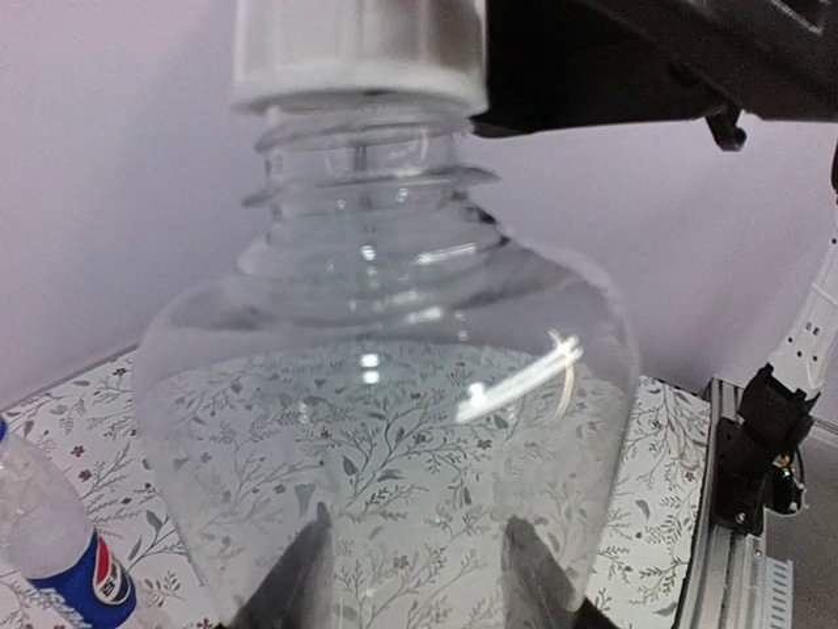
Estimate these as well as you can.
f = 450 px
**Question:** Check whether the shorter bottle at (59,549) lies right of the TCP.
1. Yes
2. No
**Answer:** 2

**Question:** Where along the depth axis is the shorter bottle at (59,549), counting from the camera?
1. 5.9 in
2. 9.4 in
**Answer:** 1

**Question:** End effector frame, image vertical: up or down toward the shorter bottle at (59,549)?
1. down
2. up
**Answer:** 1

